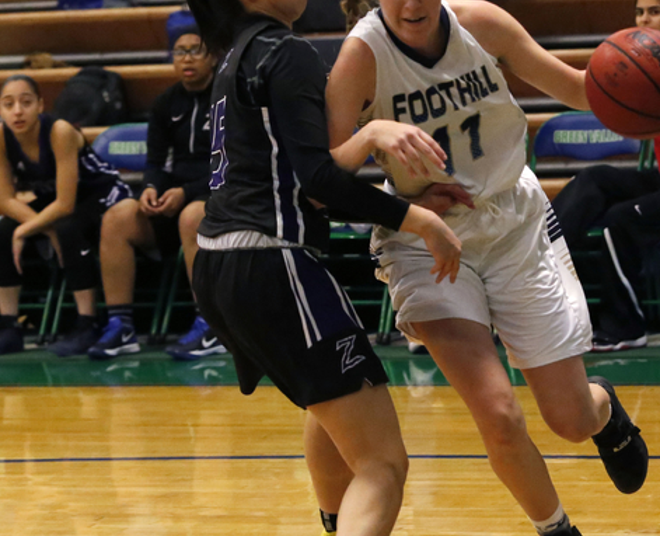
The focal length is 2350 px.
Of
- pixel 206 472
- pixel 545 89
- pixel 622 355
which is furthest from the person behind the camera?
pixel 622 355

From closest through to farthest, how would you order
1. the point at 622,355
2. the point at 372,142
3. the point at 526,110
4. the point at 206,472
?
the point at 372,142, the point at 206,472, the point at 622,355, the point at 526,110

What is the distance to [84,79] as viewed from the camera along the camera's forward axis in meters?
14.6

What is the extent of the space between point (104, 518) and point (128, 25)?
976cm

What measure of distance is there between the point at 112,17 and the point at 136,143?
8.90 ft

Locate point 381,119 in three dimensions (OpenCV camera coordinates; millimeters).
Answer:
(110, -313, 4962)

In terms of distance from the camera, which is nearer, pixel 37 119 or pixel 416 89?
pixel 416 89

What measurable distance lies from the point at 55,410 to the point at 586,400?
15.8 ft

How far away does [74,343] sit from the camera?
487 inches

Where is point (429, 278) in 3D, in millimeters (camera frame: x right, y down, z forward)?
(223, 24, 5269)

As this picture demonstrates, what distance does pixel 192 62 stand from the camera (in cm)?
1239

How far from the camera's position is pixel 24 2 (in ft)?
57.7

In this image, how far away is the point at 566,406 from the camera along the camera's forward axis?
17.8 ft

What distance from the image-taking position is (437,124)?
5271 millimetres

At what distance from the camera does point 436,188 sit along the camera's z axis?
5.20m

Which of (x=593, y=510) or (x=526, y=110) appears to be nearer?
(x=593, y=510)

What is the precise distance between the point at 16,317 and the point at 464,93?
7.91 m

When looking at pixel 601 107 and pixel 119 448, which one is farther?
pixel 119 448

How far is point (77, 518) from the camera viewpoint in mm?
6819

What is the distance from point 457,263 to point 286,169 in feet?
1.37

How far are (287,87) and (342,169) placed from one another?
19cm

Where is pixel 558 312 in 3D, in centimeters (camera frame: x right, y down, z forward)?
(53, 10, 542)

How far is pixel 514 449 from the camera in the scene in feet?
16.9
